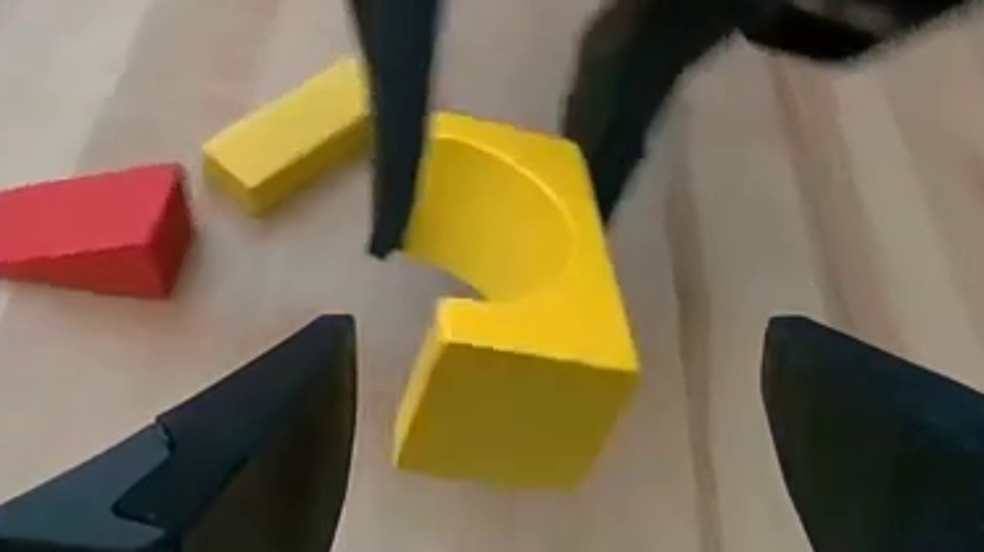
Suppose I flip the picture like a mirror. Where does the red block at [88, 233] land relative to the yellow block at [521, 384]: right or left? right
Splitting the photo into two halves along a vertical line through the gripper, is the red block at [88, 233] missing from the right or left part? right
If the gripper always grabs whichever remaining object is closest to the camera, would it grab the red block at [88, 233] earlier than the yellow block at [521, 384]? no
